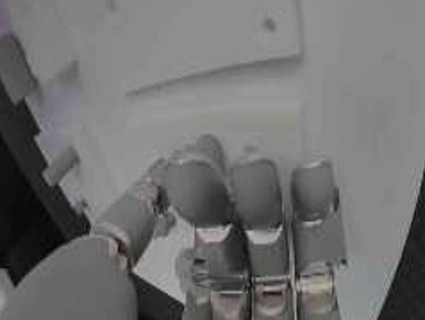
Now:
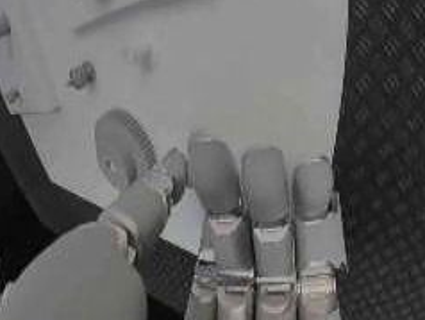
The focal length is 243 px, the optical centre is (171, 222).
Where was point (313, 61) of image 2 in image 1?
[371, 271]
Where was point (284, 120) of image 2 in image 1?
[344, 296]
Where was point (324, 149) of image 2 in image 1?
[371, 313]
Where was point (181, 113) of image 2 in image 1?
hidden
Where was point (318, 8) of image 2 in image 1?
[382, 243]
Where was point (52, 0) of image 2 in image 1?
[129, 155]
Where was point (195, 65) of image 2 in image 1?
hidden
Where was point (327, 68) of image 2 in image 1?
[380, 276]
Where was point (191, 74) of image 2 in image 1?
hidden
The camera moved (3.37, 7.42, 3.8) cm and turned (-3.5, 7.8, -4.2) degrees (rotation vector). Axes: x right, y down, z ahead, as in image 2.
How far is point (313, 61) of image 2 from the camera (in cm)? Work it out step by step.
Match in image 1: (371, 271)
Lens distortion: too large to triangulate
Depth by eye ≈ 8.1 cm
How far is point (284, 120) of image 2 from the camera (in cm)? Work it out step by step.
Match in image 1: (344, 296)
Lens distortion: too large to triangulate
Depth by eye ≈ 10.3 cm
